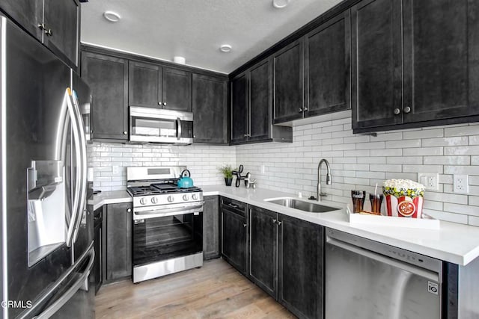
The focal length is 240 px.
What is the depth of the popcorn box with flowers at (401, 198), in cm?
145.7
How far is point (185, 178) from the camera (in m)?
3.057
